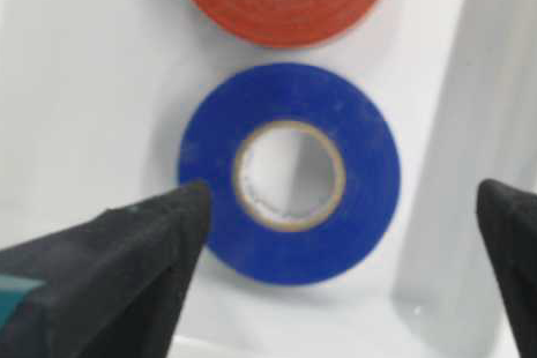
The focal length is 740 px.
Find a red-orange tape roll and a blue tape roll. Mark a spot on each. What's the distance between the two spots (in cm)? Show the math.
Red-orange tape roll: at (270, 14), depth ≈ 23.6 cm
Blue tape roll: at (262, 95), depth ≈ 24.2 cm
Difference in the image plane ≈ 2.6 cm
Depth difference = 24.2 - 23.6 = 0.6 cm
Total distance = √(difference in the image plane² + depth difference²) = √(2.6² + 0.6²) = 2.7 cm
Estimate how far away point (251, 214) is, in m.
0.244
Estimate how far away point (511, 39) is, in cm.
25.3
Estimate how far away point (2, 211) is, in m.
0.271
